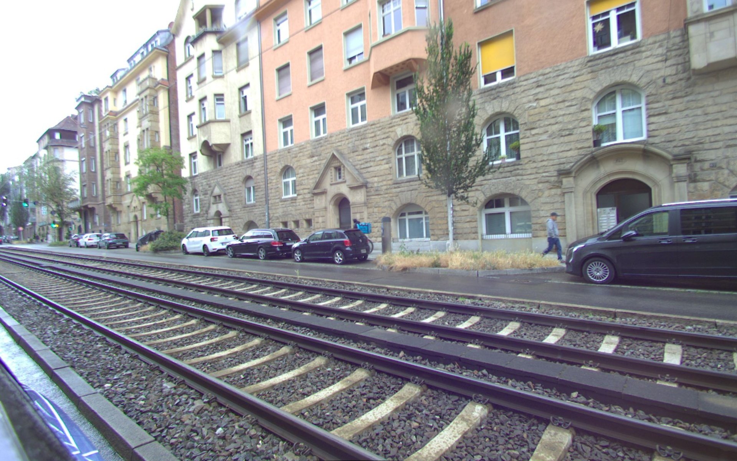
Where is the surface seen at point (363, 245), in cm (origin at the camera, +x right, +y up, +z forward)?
(3, -66, 1592)

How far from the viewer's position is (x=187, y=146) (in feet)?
111

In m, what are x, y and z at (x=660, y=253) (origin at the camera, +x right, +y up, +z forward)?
(6.66, -0.53, 8.58)

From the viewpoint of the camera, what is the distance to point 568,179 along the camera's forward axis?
45.3 feet

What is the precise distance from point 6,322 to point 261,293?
478cm

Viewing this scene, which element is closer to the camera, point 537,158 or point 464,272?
point 464,272

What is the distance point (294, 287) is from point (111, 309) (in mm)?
3974

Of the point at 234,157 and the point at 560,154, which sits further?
the point at 234,157

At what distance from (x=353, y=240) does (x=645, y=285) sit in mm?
9632

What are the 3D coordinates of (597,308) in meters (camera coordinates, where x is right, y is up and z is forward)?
(5.70, -1.87, 9.30)

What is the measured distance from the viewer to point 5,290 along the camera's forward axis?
1139cm

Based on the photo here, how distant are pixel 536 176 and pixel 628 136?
10.1ft

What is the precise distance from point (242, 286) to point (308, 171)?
1343 centimetres

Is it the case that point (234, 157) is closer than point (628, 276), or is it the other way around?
point (628, 276)

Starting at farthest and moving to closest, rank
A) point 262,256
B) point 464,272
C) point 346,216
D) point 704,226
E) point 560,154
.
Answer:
point 346,216 → point 262,256 → point 560,154 → point 464,272 → point 704,226

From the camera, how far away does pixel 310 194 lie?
23.2 meters

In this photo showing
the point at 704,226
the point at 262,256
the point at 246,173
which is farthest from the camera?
the point at 246,173

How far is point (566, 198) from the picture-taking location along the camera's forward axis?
1401 cm

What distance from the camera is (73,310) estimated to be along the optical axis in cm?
776

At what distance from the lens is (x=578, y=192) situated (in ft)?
45.4

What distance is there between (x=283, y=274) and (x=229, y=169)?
19.2 metres

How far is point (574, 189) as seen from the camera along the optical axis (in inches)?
544

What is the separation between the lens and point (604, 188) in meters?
13.8
